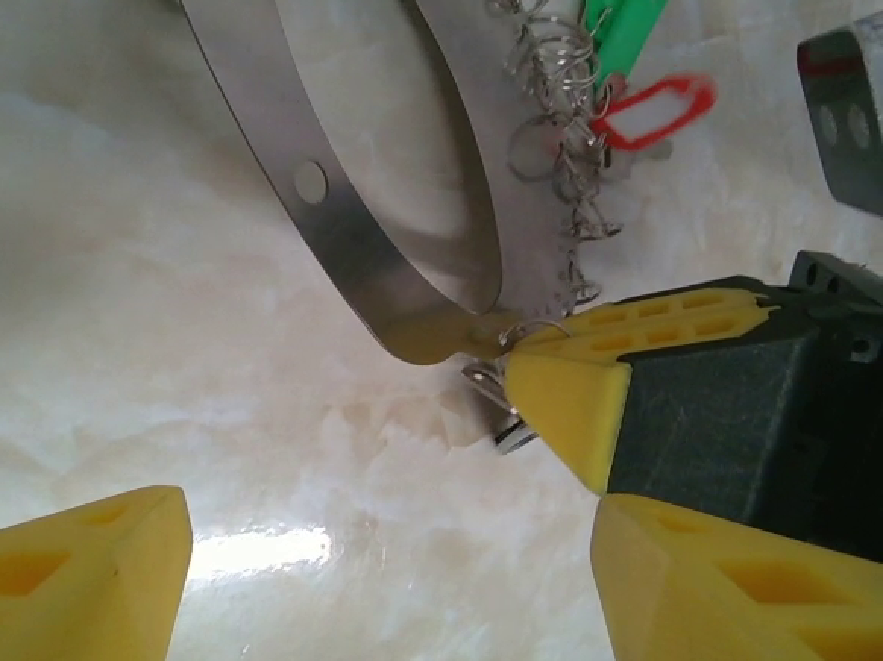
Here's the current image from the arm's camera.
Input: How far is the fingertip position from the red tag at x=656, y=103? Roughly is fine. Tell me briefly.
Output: Estimated at 21 cm.
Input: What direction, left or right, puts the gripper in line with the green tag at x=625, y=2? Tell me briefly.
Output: From what I can see, right.
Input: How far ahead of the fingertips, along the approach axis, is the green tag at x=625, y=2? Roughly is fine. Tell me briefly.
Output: Roughly 17 cm ahead of the tips.
